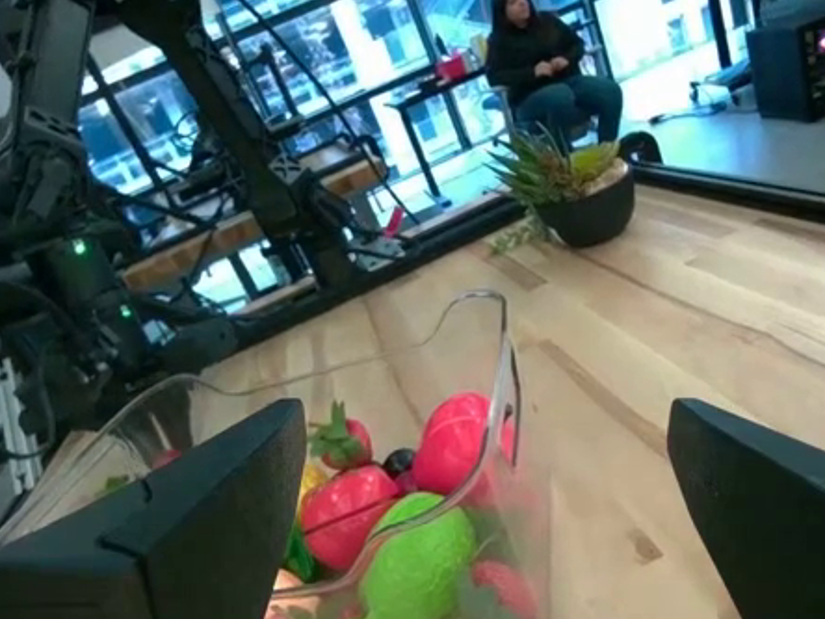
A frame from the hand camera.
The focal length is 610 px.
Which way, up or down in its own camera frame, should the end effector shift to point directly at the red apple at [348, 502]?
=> down
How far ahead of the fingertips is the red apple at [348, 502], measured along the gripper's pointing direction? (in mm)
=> roughly 155 millimetres
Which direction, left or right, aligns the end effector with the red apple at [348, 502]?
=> left
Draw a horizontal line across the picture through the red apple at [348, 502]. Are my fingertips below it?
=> no
